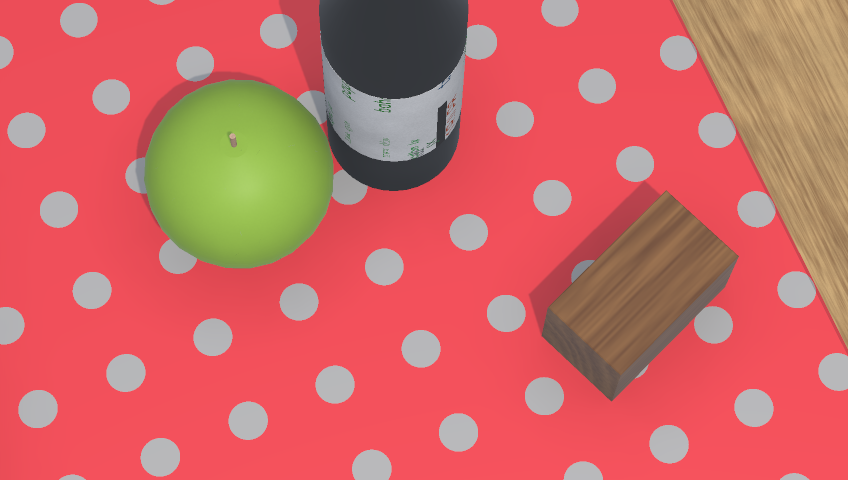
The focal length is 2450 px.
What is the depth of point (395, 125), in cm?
102.3
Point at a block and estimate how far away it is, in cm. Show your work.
Location: (638, 295)
Edges: (571, 363), (706, 227)
Apparent size = sqrt((706 - 571)**2 + (363 - 227)**2) = 192 px
Actual size ~ 8.4 cm
Depth = focal length * actual size / apparent size = 2450 * 8.4 / 192 = 107.2 cm
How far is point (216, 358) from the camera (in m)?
1.079
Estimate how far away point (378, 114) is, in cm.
101.2
